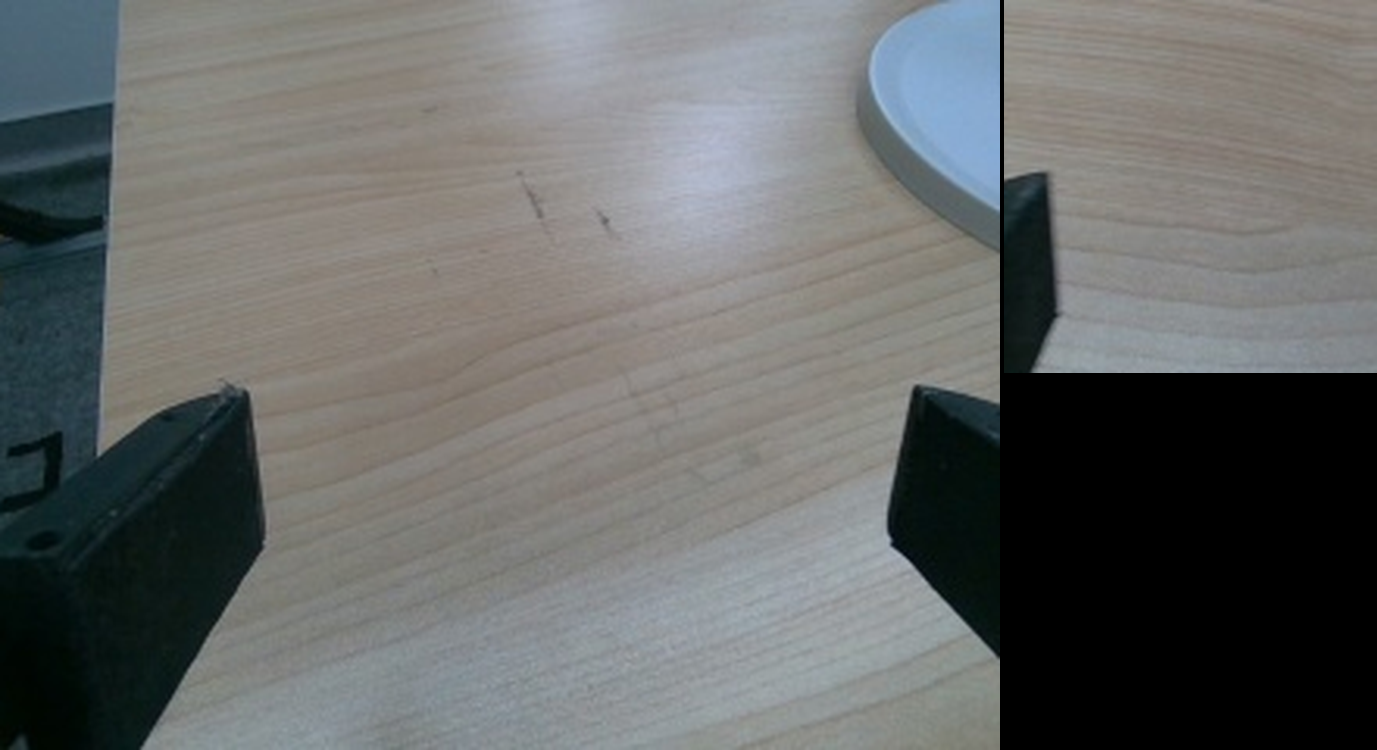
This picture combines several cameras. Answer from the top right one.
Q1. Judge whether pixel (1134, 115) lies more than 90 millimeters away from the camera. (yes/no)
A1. yes

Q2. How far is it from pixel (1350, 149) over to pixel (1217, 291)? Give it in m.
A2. approximately 0.052 meters

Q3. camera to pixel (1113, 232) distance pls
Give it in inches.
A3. approximately 6.5 inches

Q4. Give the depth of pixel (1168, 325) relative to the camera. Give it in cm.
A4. approximately 15.2 centimeters

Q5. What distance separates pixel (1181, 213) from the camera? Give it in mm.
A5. approximately 167 millimeters

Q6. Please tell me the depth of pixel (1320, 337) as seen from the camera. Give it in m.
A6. approximately 0.148 meters

